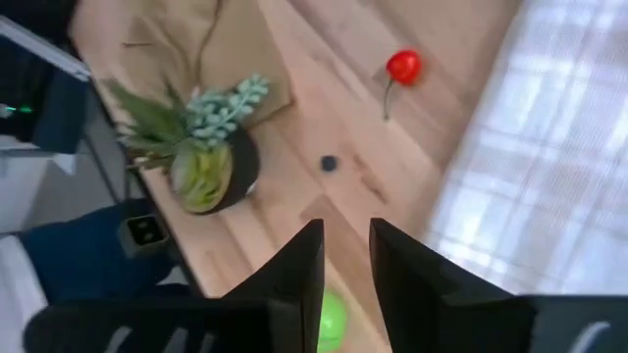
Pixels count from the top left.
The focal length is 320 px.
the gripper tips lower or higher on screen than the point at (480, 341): higher
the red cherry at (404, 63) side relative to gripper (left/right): right
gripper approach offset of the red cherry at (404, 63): 6.2 inches
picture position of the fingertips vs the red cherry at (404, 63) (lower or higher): lower
